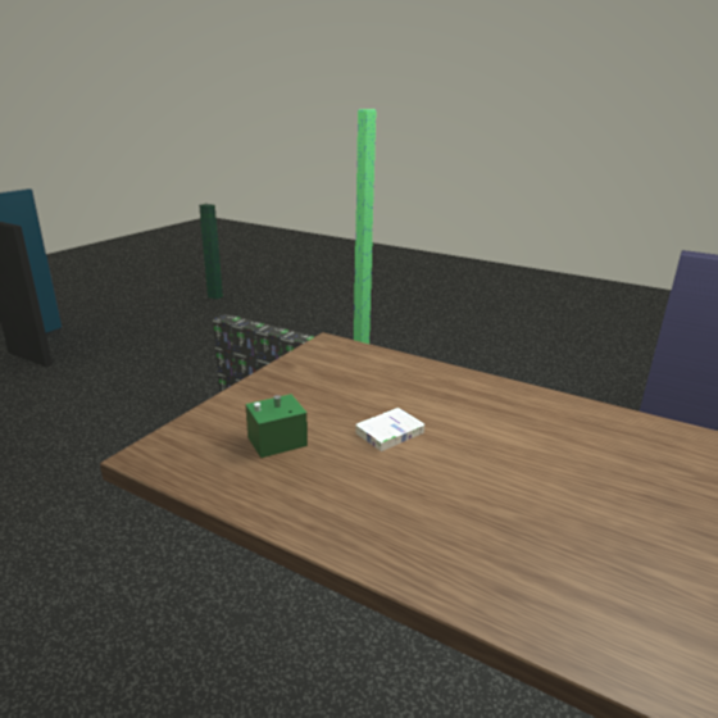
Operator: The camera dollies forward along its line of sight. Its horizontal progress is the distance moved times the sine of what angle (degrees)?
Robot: 65
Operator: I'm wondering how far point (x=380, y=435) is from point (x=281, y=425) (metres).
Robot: 0.142
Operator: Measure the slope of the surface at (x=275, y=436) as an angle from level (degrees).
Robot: 90
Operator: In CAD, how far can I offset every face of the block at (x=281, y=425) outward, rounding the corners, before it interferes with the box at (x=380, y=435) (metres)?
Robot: 0.077
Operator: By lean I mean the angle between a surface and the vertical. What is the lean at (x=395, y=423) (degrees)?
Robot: 90
